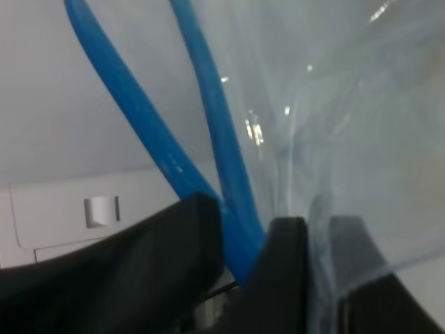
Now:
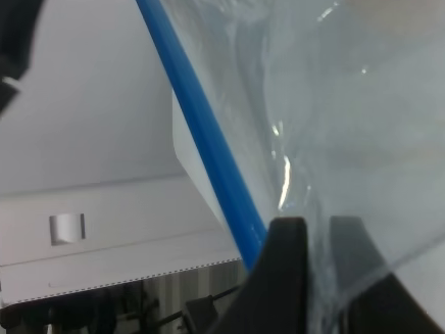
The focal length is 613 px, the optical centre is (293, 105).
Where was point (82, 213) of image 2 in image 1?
[116, 196]
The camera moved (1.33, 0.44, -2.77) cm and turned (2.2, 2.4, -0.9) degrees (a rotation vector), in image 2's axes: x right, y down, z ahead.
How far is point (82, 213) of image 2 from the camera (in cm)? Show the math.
Same point in image 1: (116, 196)
Lens distortion: small
Corrected for the turn = (116, 196) rotated by (-2.2, -2.4, 0.9) degrees = (85, 219)
Parallax in y = 219 - 213 = 6 px, too small to triangulate
Estimated depth ≈ 97.1 cm
